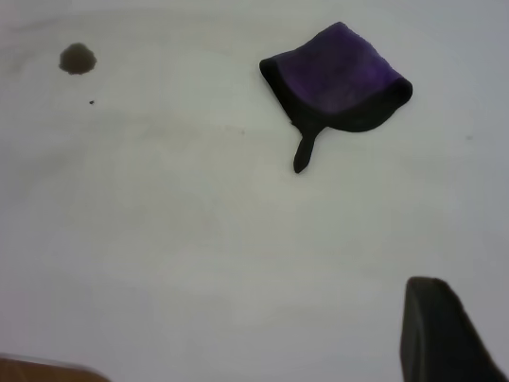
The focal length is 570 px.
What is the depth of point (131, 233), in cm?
49.8
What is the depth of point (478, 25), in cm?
64.1
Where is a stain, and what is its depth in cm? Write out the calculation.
Pixel: (77, 60)
Endpoints: (66, 71), (88, 49)
Apparent size = sqrt((88 - 66)**2 + (71 - 49)**2) = 31 px
Actual size ~ 3.3 cm
Depth = focal length * actual size / apparent size = 570 * 3.3 / 31 = 60.7 cm
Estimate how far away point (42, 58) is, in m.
0.59
